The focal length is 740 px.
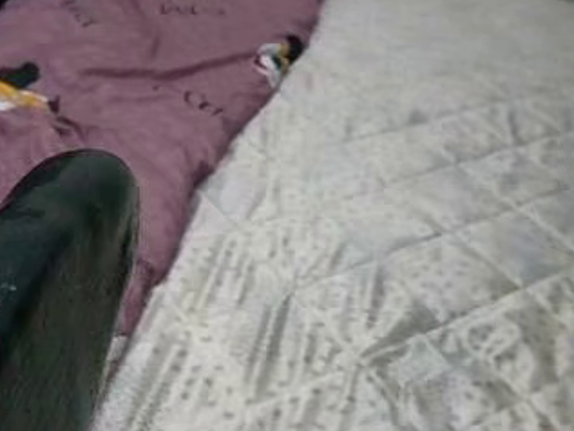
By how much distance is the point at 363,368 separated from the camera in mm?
596

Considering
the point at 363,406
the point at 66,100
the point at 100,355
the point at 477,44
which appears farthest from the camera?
the point at 477,44

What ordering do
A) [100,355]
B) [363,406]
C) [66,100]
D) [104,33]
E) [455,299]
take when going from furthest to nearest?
[104,33], [66,100], [455,299], [363,406], [100,355]

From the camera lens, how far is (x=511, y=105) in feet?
3.187

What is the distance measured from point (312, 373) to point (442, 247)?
212 mm

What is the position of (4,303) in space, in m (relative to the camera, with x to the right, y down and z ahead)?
(-0.025, 0.008, 0.067)

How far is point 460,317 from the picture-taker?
648mm

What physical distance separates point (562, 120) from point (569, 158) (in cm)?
9.9

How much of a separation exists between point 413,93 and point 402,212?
0.895 feet

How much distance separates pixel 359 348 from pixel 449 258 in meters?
0.156

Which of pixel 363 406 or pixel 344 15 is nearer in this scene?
pixel 363 406

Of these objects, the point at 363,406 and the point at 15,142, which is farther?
the point at 15,142

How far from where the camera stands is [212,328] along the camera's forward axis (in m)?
0.616

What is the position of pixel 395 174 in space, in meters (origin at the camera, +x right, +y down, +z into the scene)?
(0.122, -0.046, 0.817)

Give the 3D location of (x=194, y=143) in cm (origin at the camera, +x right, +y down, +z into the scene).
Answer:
(-9.8, -7.7, 78.0)

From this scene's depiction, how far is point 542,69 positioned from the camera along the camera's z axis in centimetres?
107.1

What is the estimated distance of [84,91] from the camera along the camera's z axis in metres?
0.834

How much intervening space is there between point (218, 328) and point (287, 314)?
0.198 feet

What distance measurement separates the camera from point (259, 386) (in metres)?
0.574

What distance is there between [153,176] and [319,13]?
1.777ft

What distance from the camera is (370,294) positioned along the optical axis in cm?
66.1

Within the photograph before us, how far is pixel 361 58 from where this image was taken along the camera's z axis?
1.039 m
